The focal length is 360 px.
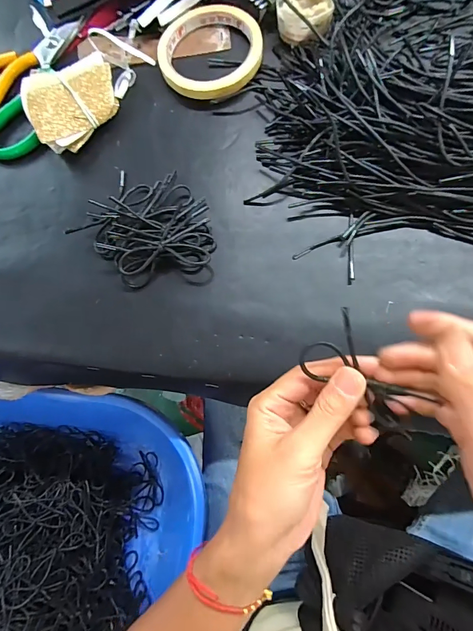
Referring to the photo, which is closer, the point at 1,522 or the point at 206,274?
the point at 206,274

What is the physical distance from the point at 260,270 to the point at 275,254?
0.060 ft

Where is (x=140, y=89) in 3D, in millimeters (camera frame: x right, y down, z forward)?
(-89, -211, 331)

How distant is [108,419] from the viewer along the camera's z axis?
1.729 ft

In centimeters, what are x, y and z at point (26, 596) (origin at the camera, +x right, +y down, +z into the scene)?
(-24.7, 33.1, 41.8)

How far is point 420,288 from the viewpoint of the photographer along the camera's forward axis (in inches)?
10.96

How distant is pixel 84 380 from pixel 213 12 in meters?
0.359

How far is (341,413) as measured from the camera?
198mm

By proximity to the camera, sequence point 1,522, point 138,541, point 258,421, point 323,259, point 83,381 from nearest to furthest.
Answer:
1. point 258,421
2. point 323,259
3. point 83,381
4. point 1,522
5. point 138,541

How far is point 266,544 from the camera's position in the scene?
0.191m

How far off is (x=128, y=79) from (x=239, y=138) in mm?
122

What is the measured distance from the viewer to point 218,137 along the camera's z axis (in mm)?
318

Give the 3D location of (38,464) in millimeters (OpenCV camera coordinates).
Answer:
(-278, 209, 498)

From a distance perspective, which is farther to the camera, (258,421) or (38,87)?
(38,87)

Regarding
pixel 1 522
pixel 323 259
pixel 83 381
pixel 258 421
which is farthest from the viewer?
pixel 1 522

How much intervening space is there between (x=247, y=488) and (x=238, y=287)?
5.97 inches

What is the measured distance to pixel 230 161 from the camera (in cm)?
31.4

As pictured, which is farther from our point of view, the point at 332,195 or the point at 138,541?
the point at 138,541

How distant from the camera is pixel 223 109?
0.321m

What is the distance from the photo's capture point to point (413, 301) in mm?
276

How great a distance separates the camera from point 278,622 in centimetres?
30.9

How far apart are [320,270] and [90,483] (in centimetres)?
42.6

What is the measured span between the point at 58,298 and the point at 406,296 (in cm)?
28.7
